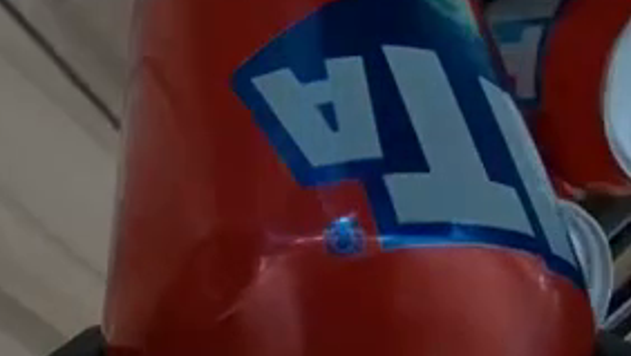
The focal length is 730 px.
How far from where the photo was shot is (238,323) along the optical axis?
7.6 centimetres

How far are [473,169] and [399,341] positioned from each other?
0.075 ft

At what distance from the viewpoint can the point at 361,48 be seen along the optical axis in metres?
0.09

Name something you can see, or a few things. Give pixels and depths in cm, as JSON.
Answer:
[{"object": "can", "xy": [316, 227], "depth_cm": 7.7}]

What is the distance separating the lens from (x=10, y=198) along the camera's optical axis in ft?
0.83

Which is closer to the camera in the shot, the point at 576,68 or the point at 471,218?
the point at 471,218

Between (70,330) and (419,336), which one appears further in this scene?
(70,330)

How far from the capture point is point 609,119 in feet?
0.58

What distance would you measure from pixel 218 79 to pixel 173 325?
0.104 ft

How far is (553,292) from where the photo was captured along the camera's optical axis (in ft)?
0.28

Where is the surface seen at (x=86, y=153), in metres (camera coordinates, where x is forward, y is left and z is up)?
(0.258, 0.083, 0.009)

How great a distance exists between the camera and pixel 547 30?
0.596 feet

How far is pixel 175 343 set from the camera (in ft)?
0.26

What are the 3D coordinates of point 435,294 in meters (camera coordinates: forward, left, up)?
(0.076, -0.012, -0.012)

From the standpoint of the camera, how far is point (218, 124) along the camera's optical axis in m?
0.09

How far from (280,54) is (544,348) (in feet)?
0.15

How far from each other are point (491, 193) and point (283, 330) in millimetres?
29
